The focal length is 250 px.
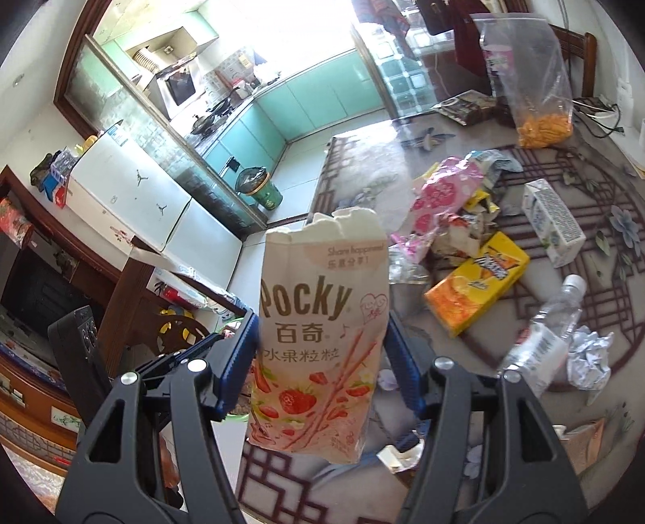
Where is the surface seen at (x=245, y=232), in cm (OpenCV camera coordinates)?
(-65.4, -17.4, 207.1)

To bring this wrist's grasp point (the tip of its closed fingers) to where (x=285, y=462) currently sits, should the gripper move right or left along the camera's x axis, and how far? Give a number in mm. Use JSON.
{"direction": "left", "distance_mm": 51}

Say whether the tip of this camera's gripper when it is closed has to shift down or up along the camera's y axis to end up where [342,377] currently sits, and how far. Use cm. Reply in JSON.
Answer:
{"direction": "down", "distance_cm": 2.1}

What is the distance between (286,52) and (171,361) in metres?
3.162

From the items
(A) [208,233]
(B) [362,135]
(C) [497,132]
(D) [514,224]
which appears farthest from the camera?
(A) [208,233]

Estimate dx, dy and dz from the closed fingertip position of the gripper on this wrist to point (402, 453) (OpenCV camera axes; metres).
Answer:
(0.084, 0.172, 0.054)

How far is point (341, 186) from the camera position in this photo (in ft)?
1.697

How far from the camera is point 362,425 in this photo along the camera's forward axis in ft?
0.348

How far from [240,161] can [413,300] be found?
2.214 metres

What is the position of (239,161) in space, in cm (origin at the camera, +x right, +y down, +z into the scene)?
(-76.0, -84.9, 210.9)

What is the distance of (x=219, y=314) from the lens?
773 millimetres

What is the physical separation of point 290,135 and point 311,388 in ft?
9.922

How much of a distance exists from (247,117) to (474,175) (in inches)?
100.18

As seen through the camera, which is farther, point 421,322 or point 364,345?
point 421,322

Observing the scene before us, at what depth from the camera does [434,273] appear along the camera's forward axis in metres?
0.310

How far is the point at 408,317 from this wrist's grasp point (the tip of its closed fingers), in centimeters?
20.5

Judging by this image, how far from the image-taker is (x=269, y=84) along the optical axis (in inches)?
89.01

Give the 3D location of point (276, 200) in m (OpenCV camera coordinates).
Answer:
(-0.384, -0.452, 2.073)

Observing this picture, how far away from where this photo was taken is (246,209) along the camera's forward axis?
1850 mm

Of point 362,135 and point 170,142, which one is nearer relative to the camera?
point 362,135

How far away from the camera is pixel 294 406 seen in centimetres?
10.6

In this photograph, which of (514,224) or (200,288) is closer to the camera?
(514,224)

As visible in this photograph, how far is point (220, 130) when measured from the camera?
187.9 centimetres

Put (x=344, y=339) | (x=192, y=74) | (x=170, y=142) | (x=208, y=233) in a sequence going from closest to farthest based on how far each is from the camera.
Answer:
(x=344, y=339) < (x=170, y=142) < (x=208, y=233) < (x=192, y=74)

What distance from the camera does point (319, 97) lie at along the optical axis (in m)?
2.240

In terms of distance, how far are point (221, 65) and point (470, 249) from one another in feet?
11.677

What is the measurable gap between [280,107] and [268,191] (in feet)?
3.860
